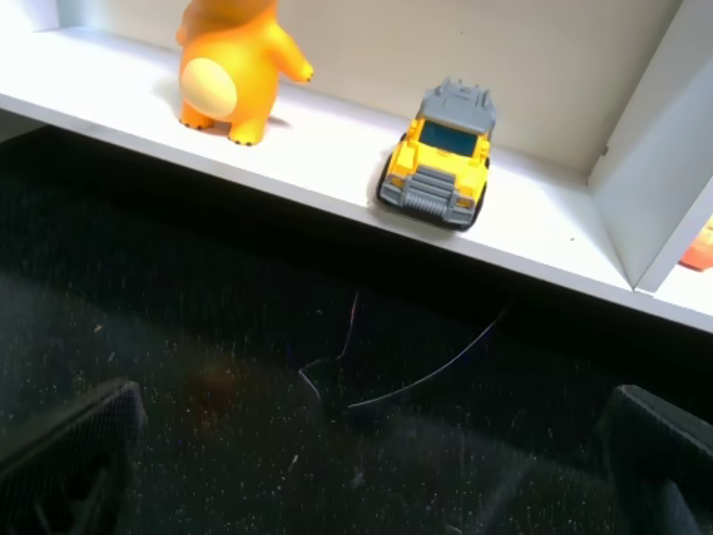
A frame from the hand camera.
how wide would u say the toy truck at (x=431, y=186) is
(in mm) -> Something like 52 mm.
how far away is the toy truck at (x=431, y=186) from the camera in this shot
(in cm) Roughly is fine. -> The toy truck at (x=431, y=186) sits about 27 cm away.
